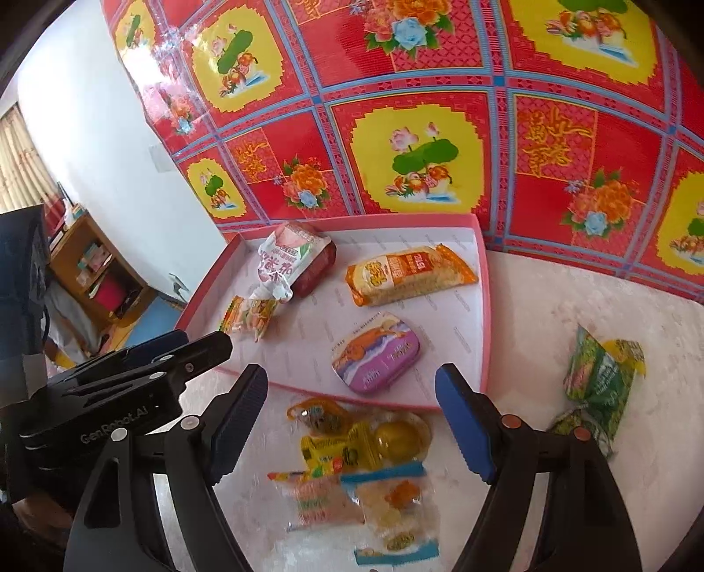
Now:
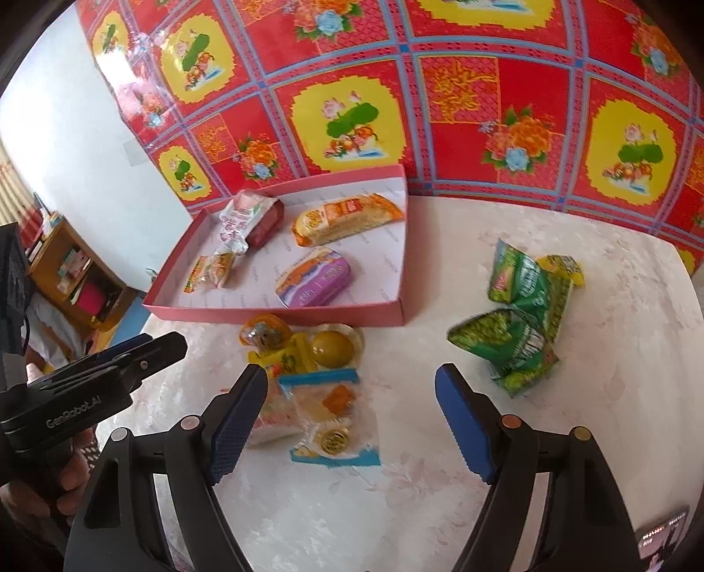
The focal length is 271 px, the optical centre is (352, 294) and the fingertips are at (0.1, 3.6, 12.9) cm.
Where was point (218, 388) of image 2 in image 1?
[261, 470]
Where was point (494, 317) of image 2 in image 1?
[570, 421]
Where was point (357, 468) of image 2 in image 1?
[418, 562]
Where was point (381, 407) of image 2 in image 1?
[445, 502]
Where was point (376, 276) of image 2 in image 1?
[447, 355]
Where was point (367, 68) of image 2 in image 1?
[452, 97]
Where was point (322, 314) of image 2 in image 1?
[393, 407]
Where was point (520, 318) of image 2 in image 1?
[590, 417]
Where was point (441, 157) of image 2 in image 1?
[520, 212]
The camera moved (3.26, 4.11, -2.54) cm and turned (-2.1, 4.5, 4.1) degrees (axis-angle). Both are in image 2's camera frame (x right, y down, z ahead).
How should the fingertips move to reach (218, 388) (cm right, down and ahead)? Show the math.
Same point in image 1: (261, 470)
Lens distortion: too large to triangulate
Estimated depth ≈ 17.2 cm
Right of the camera ≈ -9.8 cm
Down from the camera ≈ 6.9 cm
Offset = (right, down, depth) − fingertips = (-9.8, 6.9, 17.2) − (0.1, 3.6, 12.9) = (-9.9, 3.3, 4.3) cm
Between the fingers? no
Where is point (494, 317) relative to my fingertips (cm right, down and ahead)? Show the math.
Same point in image 1: (570, 421)
Lens distortion: too large to triangulate
Estimated depth ≈ 13.0 cm
Right of the camera ≈ 7.6 cm
Down from the camera ≈ 1.3 cm
Offset = (right, down, depth) − fingertips = (7.6, 1.3, 13.0) − (0.1, 3.6, 12.9) = (7.5, -2.3, 0.1) cm
Between the fingers? no
